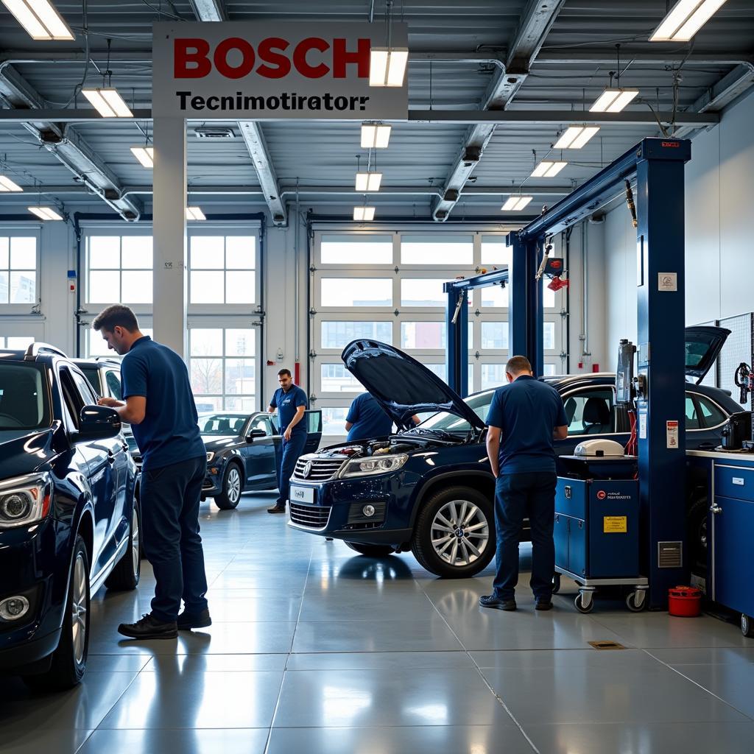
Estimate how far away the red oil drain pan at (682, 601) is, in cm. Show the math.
Edges: (667, 601), (701, 601)
Physical size ≈ 21.7 cm
Size in pixels = 701 - 667 = 34 px
Focal length ≈ 870 px
Distance = focal length * physical size / size in pixels = 870 * 21.7 / 34 = 555.3 cm
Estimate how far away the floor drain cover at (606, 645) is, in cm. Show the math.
Edges: (590, 645), (623, 645)
Physical size ≈ 19.1 cm
Size in pixels = 623 - 590 = 33 px
Distance = focal length * physical size / size in pixels = 870 * 19.1 / 33 = 503.5 cm
